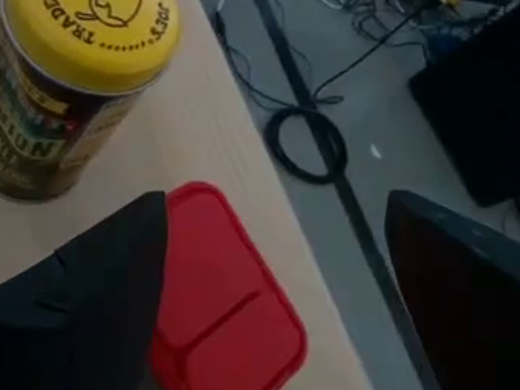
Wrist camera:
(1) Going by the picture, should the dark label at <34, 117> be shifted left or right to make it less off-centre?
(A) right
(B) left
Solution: A
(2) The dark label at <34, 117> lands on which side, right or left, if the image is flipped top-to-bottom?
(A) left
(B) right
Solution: A
